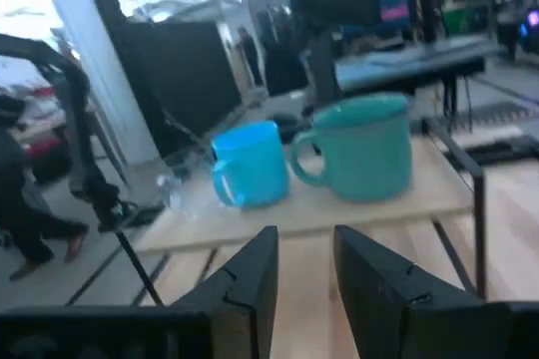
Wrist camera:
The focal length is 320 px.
Prompt: Which is in closer range of the fingertips, the handle seen at (314, 179) or the teal mug seen at (358, 135)?
[A] the teal mug
[B] the handle
Response: A

Prompt: Tell me the sideways distance I'd have to cover to line up with the blue mug seen at (250, 176).
[A] left 4.1 centimetres
[B] right 4.1 centimetres
Response: A

Prompt: How far does the TCP still need to travel forward to reach the level of the blue mug seen at (250, 176)?
[A] 14.9 centimetres
[B] 27.1 centimetres
Response: B

